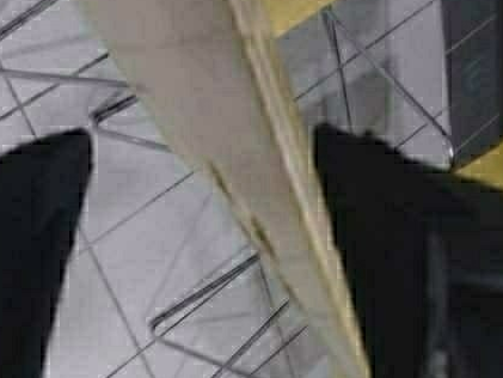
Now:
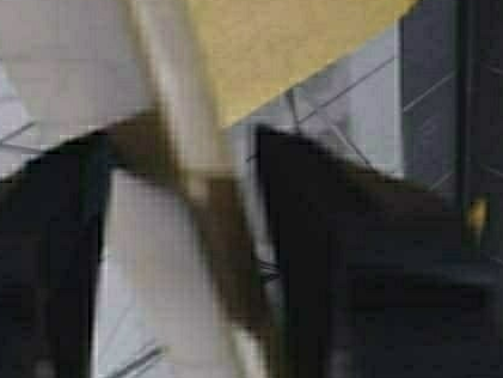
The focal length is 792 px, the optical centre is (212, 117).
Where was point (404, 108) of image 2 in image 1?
[447, 51]
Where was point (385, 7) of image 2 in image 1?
out of view
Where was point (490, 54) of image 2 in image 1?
out of view
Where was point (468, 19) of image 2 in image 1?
out of view
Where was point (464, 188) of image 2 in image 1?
out of view
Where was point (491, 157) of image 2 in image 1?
out of view
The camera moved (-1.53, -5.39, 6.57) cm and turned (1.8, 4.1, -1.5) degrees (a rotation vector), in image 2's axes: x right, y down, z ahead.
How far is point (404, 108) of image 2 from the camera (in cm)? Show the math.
In image 1: (447, 51)
Lens distortion: small
With the camera's turn undone = (447, 51) rotated by (-1.8, -4.1, 1.5) degrees = (387, 82)
Parallax in y = 82 - 108 = -26 px
Pixels from centre = 82 - 117 = -35 px
Depth = (focal length * move down - pixels from centre * move ahead) / parallax = (792 * (-5.39) - (-35) * 6.57) / (-26) = (-4268.88 - (-229.95)) / (-26) = -4038.93 / (-26) = 155.3 cm
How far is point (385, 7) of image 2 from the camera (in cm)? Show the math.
In image 1: out of view, so can't triangulate
Depth: about 71.8 cm
